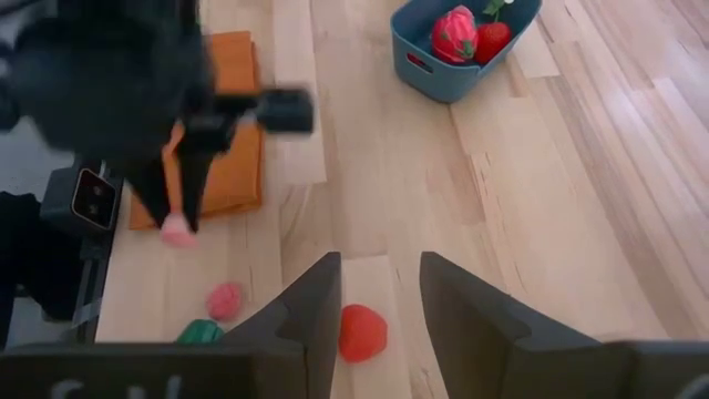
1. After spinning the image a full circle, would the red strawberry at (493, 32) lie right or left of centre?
right
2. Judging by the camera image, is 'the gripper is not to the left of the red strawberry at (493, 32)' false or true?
false
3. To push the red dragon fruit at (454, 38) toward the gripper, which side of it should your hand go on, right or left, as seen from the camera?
right
